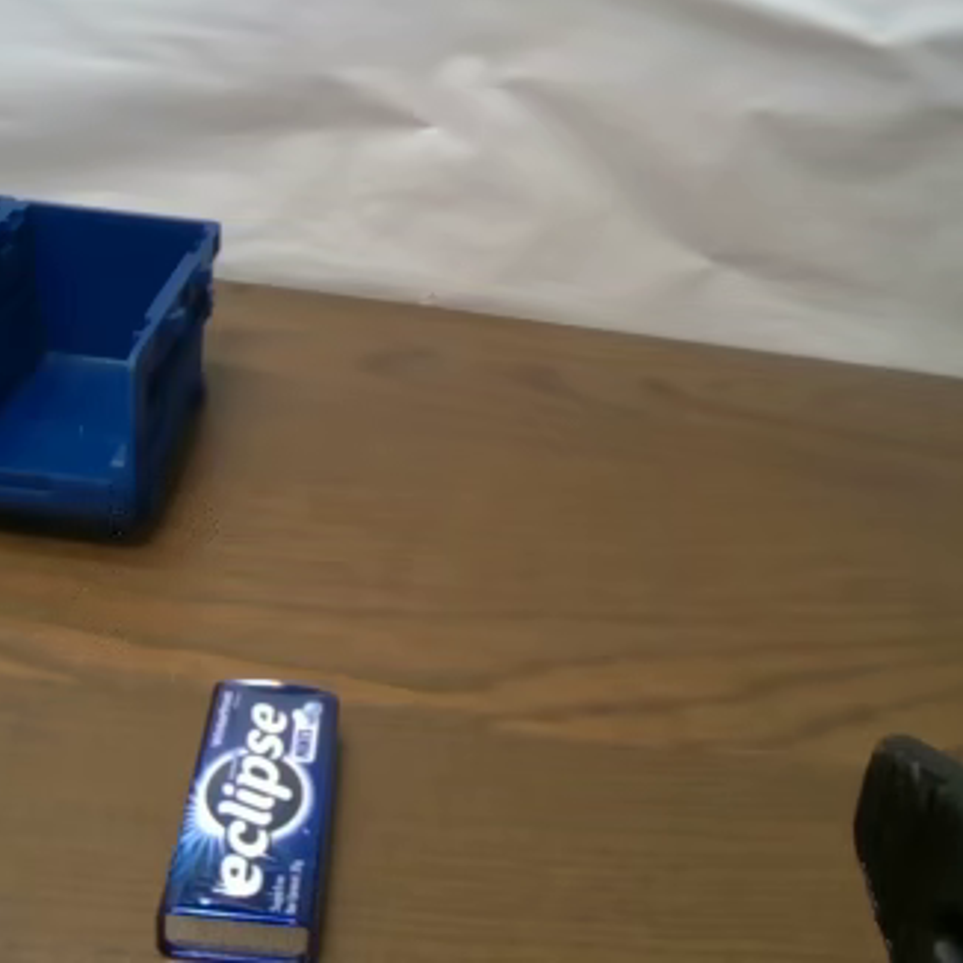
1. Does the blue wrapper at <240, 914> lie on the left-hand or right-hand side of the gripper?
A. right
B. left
B. left
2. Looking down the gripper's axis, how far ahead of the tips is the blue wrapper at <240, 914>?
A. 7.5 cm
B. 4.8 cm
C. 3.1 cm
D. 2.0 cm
A. 7.5 cm
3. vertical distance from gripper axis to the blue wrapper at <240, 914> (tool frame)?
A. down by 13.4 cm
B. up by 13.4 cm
A. down by 13.4 cm
